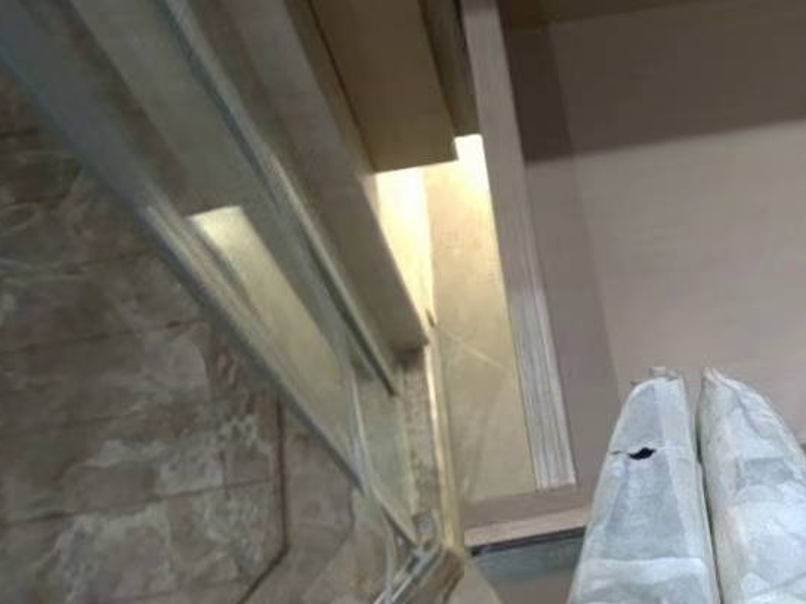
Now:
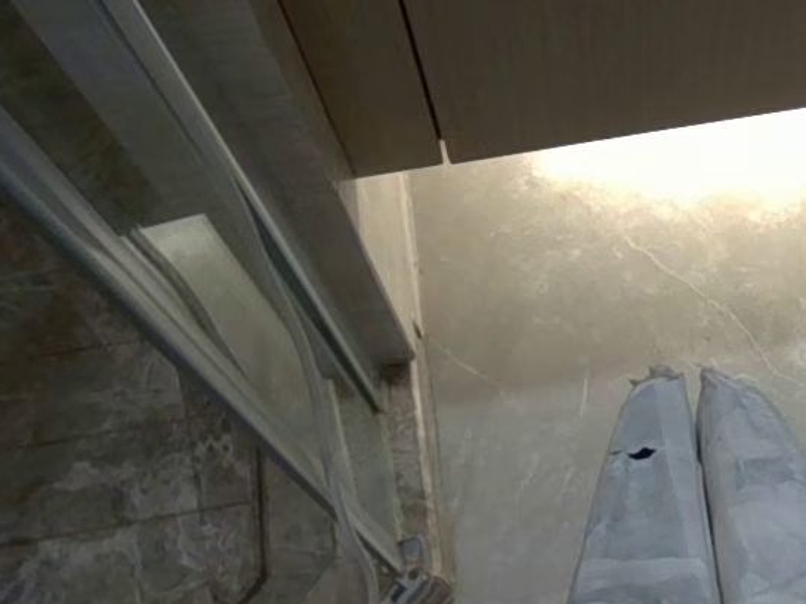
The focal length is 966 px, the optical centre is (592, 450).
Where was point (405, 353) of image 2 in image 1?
[420, 339]
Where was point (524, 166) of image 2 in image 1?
hidden
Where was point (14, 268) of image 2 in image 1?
[46, 258]
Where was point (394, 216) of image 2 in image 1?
[411, 210]
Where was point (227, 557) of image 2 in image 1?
[250, 530]
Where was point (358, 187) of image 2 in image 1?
[379, 181]
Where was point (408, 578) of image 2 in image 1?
[423, 549]
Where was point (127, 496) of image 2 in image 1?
[157, 473]
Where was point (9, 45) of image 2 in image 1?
[98, 53]
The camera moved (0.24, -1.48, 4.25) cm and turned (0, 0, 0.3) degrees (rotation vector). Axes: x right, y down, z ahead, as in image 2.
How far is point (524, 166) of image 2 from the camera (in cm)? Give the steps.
Same point in image 1: hidden, so can't triangulate
Estimated depth ≈ 86.4 cm
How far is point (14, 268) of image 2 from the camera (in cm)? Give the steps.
Same point in image 1: (46, 258)
Lens distortion: small
With the camera's turn undone = (46, 258) rotated by (0, 0, -0.3) degrees = (45, 261)
Shift in x = 45 − 14 = 31 px
Pixels from centre = 45 − 592 = -547 px
Depth = (focal length × move right − pixels from centre × move ahead) ÷ shift = (966 × 0.24 − (-547) × 4.25) ÷ 31 = (231.84 − (-2324.75)) ÷ 31 = 2556.59 ÷ 31 = 82.5 cm
